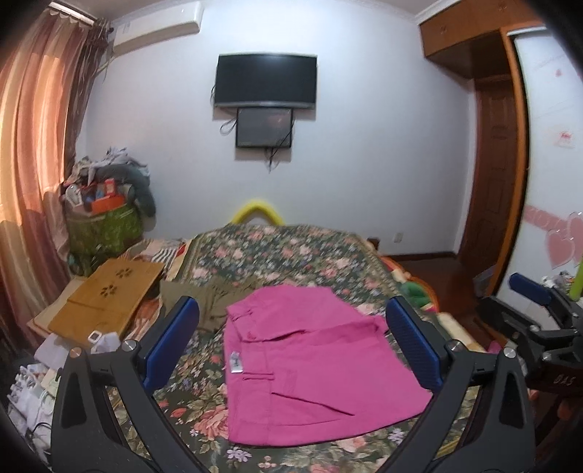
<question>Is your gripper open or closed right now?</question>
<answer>It is open.</answer>
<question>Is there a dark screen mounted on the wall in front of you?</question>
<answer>Yes, a dark screen is mounted high on the wall.</answer>
<question>Tell me which of the point at (x=257, y=266) and the olive garment seen at (x=207, y=298) is more distant from the lens.</question>
<answer>point at (x=257, y=266)</answer>
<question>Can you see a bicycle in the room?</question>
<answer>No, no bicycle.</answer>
<question>I want to know how far the wooden folding tray seen at (x=105, y=294) is from the camera. Answer in cm. Roughly is fine.</question>
<answer>57</answer>
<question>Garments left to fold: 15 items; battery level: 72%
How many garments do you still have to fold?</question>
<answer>15 items</answer>
<question>Which is more close to camera, the point at (x=114, y=255) or the floral bedspread seen at (x=291, y=254)?</question>
<answer>floral bedspread seen at (x=291, y=254)</answer>
<question>Estimate how far from the lens the cluttered green bin seen at (x=105, y=225) is. Answer in cm. Roughly is fine.</question>
<answer>114</answer>
